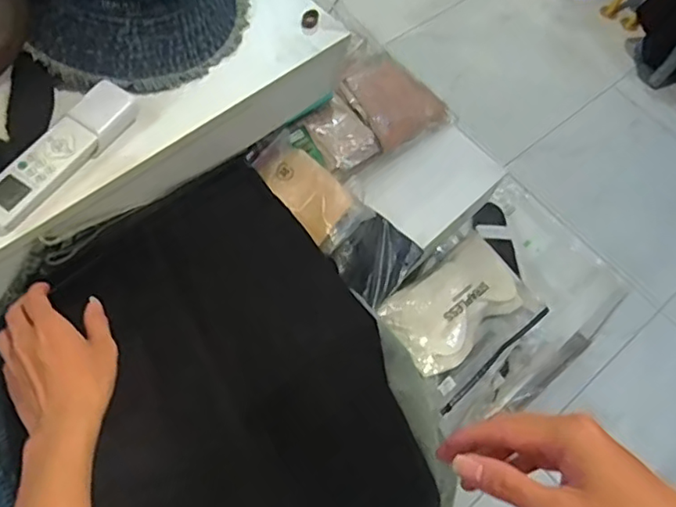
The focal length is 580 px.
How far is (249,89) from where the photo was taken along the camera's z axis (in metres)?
0.702

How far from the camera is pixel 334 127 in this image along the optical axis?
965 mm

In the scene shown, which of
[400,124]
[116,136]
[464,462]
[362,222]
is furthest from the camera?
[400,124]

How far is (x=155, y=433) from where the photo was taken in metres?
0.718

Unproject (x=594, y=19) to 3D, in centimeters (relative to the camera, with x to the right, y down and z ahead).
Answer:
(93.5, -85.7, 217.7)

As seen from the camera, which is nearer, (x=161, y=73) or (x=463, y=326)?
(x=161, y=73)

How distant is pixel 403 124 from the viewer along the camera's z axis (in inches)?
39.82

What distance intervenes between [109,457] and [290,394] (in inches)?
9.81

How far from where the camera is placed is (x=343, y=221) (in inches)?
34.45

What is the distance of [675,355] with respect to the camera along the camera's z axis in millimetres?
1532

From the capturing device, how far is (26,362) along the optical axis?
46.0 centimetres

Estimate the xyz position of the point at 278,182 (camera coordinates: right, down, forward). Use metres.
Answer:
(-0.090, -0.106, 0.867)

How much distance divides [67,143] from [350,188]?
0.460m

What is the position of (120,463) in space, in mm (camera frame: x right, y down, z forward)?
(-266, 257, 700)

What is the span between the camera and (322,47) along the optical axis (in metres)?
0.728

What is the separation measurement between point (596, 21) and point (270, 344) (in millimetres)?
1955

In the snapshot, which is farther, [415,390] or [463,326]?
[463,326]

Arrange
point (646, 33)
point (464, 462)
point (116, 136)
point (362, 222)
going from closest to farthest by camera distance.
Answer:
point (464, 462)
point (116, 136)
point (362, 222)
point (646, 33)

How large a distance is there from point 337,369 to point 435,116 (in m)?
0.500

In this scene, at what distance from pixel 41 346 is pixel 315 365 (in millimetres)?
433

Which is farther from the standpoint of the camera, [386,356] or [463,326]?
[463,326]

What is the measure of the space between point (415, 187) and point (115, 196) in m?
0.516

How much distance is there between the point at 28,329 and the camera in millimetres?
479
